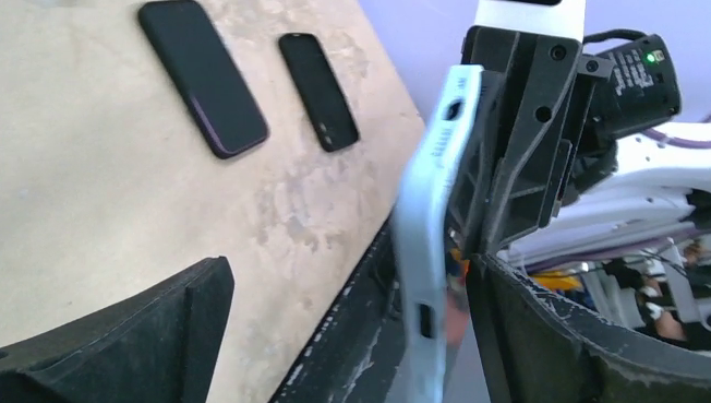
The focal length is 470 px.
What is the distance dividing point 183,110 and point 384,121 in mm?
345

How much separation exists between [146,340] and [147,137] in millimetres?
324

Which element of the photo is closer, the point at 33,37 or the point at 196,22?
the point at 33,37

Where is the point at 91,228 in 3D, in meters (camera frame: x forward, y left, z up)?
(0.329, 0.182, -0.019)

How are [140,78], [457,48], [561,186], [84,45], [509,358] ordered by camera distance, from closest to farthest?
[509,358] < [561,186] < [84,45] < [140,78] < [457,48]

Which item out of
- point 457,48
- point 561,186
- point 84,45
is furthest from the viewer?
point 457,48

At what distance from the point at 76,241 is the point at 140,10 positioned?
20.8 centimetres

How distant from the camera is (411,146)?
0.75m

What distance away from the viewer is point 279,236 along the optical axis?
1.530ft

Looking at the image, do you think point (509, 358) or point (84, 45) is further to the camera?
point (84, 45)

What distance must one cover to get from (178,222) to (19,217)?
108 millimetres

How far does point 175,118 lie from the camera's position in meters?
0.41

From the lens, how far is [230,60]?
1.523 ft

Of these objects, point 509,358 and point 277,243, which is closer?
point 509,358

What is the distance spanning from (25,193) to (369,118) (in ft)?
1.46

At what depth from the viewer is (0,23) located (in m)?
0.32

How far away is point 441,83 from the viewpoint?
79.4cm

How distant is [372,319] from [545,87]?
1.219ft

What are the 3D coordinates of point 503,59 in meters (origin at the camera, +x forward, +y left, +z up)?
(0.233, -0.075, 0.072)

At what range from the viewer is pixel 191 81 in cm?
41.7

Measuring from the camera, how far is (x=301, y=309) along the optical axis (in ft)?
1.51

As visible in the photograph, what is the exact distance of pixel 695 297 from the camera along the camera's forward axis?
31.32 inches

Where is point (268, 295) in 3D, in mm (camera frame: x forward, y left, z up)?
(434, 79, -85)
